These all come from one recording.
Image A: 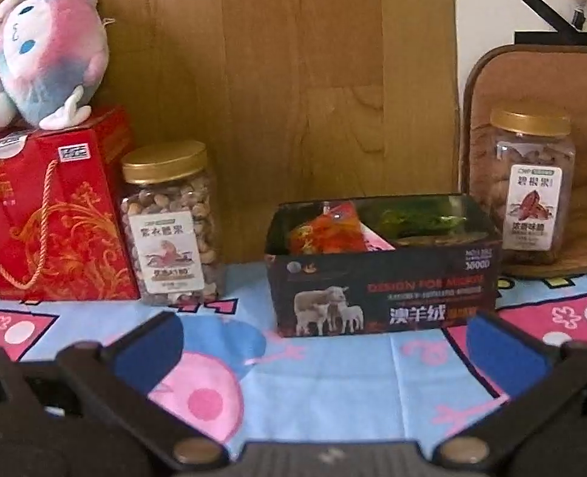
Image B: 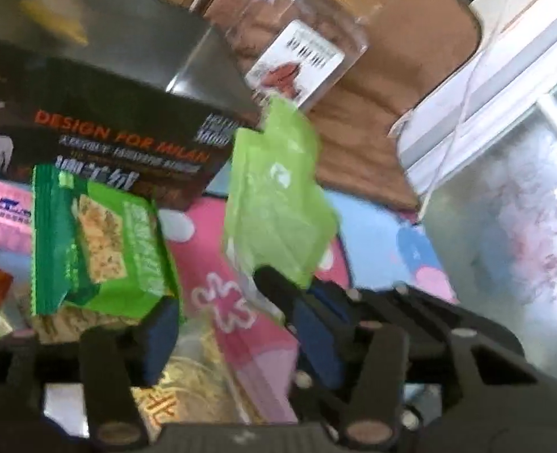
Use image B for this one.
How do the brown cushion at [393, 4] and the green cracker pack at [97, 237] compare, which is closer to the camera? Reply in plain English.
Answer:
Going with the green cracker pack.
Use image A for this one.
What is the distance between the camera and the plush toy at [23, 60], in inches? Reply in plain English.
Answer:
About 14.3 inches from the camera.
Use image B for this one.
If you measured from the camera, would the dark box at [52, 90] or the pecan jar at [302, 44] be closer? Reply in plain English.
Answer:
The dark box is closer.
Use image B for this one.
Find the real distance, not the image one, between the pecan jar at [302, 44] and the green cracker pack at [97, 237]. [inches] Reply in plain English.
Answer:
Around 8.6 inches.
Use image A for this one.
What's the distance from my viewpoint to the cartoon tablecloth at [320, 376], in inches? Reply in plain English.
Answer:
It's roughly 13.8 inches from the lens.
